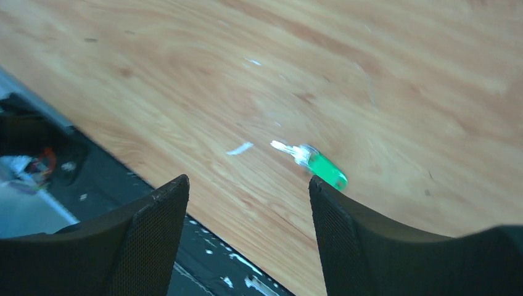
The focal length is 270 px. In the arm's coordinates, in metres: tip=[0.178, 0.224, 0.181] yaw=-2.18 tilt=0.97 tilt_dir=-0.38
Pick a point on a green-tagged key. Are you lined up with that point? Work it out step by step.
Green-tagged key: at (309, 158)
Spot straight below the gripper: (299, 172)
Error right in the image ≈ 0.013 m
Error up in the image ≈ 0.015 m
Image right, in the arm's axes = (cos(yaw), sin(yaw)) = (cos(-2.18), sin(-2.18)) = (-0.572, -0.820)
Image up, in the arm's axes = (-sin(yaw), cos(yaw)) = (0.820, -0.572)
Move = error right * image right + error up * image up = 0.013 * (-0.572, -0.820) + 0.015 * (0.820, -0.572) = (0.005, -0.019) m
Goal = tip + move = (0.178, 0.224) + (0.005, -0.019) = (0.183, 0.205) m
Distance to move = sqrt(0.005^2 + (-0.019)^2) = 0.01965 m
Lined up (within 0.02 m)? 0.01965 < 0.02, so yes
